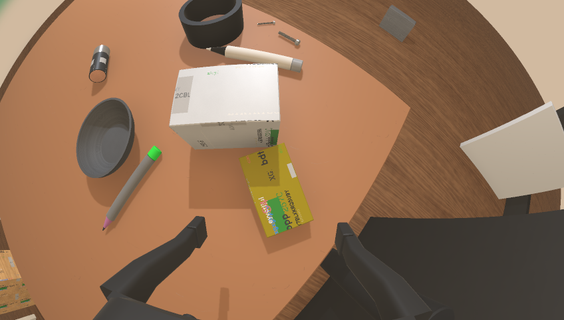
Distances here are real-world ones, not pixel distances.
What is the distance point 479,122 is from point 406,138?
3.042ft

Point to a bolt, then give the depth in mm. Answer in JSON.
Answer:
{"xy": [290, 38], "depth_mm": 265}

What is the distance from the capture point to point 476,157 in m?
0.962

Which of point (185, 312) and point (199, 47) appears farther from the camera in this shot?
point (199, 47)

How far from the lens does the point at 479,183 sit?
99.7 centimetres

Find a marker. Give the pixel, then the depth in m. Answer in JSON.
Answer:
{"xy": [132, 185], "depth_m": 0.198}

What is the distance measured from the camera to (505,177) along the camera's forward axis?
0.828 m

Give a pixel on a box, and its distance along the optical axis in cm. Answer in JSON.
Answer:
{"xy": [227, 106], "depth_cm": 16.2}

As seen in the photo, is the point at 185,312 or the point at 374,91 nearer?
the point at 185,312

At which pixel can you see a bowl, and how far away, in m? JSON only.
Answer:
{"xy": [105, 138], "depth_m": 0.215}

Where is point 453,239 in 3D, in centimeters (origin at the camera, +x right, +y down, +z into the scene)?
(42.1, 19.3, 36.1)

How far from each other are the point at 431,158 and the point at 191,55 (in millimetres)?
1260

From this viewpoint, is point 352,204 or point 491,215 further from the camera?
point 491,215

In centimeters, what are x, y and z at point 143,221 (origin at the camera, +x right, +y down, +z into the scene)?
(-16.4, 7.2, 20.2)

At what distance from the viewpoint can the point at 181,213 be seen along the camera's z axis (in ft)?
0.684

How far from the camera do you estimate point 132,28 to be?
0.875 ft

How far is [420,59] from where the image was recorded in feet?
3.857

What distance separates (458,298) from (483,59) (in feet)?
8.768

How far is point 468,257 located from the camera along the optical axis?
28.4 centimetres

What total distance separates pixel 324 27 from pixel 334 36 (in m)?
0.102

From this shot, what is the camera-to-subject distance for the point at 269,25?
0.277 meters
